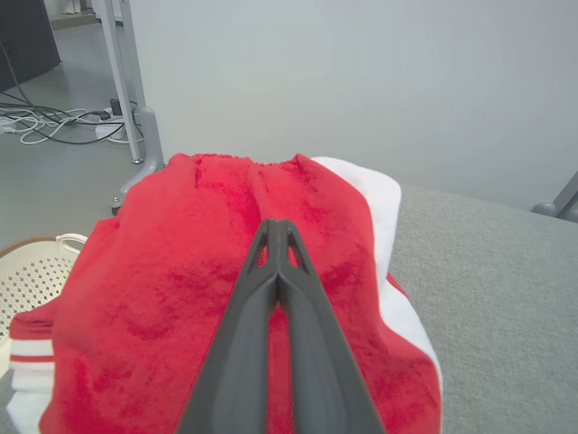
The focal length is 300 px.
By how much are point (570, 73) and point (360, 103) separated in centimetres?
34.7

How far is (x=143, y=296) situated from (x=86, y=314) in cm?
2.5

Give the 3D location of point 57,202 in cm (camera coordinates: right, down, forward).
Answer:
(-64.7, -4.1, 79.9)

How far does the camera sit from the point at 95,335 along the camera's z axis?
122mm

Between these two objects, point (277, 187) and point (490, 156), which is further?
point (490, 156)

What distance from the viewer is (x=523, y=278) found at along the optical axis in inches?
9.74

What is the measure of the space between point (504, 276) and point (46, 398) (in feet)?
1.07

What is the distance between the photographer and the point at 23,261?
1.676 feet

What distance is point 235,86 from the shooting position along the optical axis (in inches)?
25.58

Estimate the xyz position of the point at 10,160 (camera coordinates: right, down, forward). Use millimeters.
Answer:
(-908, -183, 911)

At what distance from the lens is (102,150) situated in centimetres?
99.4

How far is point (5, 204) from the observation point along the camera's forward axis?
0.77m

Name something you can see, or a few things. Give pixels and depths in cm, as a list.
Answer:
- metal frame leg (119, 71): 82.3 cm
- shorts (165, 295): 12.9 cm

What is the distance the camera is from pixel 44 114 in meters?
1.13

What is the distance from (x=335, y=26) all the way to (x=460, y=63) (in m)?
0.23

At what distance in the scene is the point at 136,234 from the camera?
0.453 feet

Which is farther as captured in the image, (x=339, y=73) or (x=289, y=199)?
(x=339, y=73)

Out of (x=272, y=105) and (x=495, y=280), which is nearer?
(x=495, y=280)
